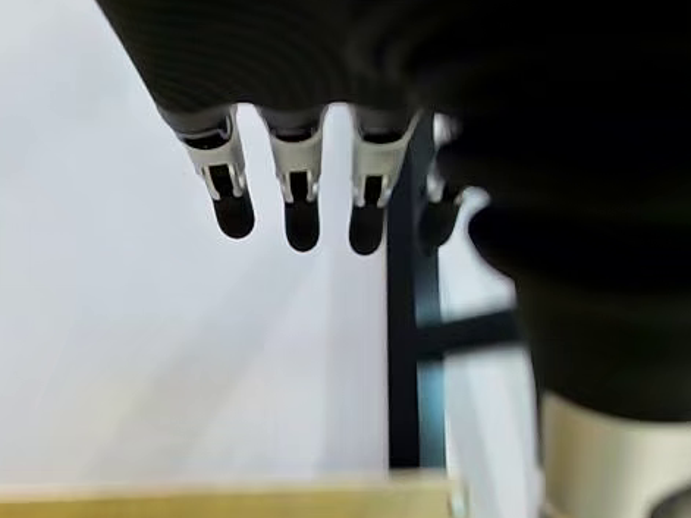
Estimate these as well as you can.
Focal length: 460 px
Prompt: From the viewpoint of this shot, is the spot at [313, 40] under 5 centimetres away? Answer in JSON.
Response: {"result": false}

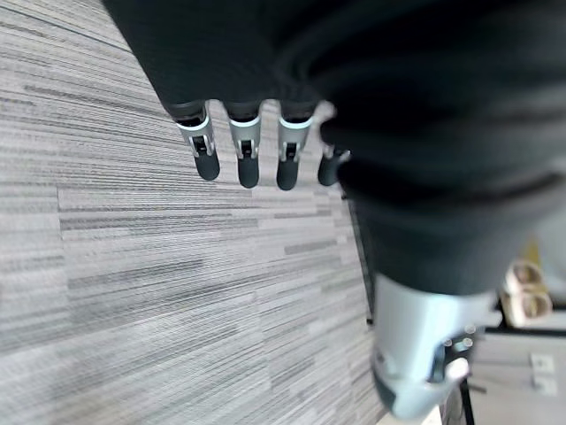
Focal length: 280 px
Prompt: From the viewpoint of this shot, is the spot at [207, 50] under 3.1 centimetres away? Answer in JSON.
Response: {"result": false}

